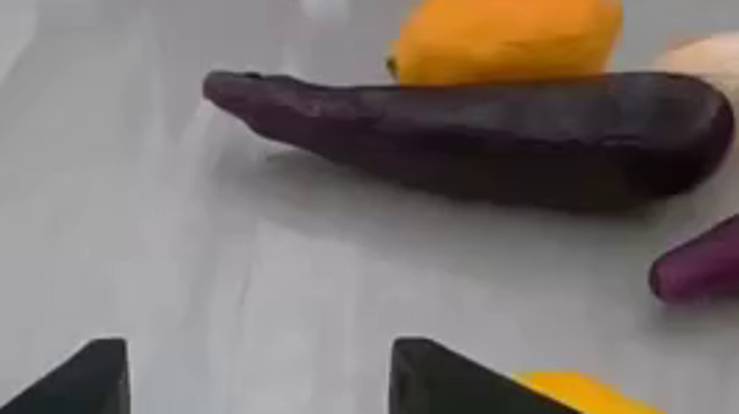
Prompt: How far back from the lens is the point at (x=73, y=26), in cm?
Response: 40.7 cm.

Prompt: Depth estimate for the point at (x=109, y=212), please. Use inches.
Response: 11.8 in.

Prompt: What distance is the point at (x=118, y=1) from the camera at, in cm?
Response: 42.5 cm.

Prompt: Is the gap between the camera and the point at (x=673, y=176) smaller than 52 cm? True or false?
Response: True.

